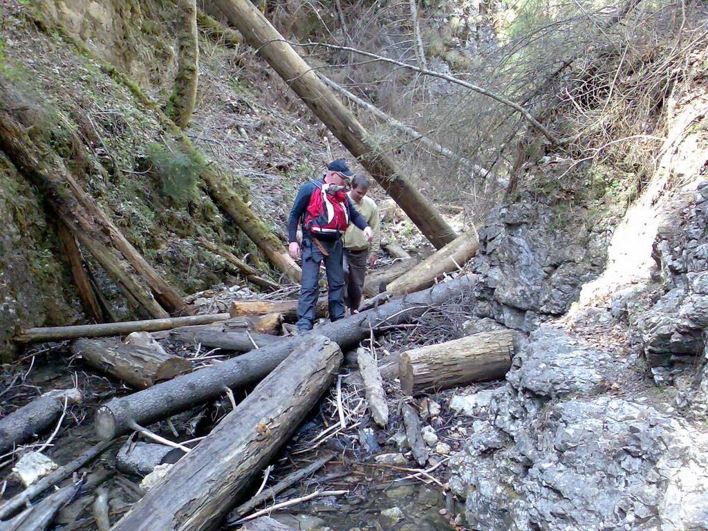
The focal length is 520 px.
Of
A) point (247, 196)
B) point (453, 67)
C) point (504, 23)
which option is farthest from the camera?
point (247, 196)

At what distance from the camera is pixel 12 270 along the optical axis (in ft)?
17.7

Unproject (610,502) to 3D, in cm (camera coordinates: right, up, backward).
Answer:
(125, -116, -255)

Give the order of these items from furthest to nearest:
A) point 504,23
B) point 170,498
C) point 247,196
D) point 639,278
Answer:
point 247,196 → point 504,23 → point 639,278 → point 170,498

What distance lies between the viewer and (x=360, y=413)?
15.6ft

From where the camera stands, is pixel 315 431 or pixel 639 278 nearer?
pixel 639 278

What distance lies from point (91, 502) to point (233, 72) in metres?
11.4

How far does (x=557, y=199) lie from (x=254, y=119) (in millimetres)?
8863

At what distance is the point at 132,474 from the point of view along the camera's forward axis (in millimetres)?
4008

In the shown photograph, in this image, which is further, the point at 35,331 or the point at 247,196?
the point at 247,196

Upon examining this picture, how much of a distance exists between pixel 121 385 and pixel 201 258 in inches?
115

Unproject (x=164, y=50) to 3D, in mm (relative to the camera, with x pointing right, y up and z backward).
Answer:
(-3546, 4039, -9812)

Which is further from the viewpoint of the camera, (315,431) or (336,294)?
(336,294)

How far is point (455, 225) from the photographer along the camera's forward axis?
11.4 meters

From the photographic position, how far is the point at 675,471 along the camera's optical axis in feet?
7.86

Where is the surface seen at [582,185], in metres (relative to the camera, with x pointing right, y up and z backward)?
(2.09, 0.73, -4.79)

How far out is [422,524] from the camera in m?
3.47

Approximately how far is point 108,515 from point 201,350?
7.94 ft

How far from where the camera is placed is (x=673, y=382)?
9.52 feet

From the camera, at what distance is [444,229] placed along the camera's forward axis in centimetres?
863

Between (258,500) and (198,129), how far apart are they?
851cm

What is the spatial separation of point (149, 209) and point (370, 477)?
17.3 feet

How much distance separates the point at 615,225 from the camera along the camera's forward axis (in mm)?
4508
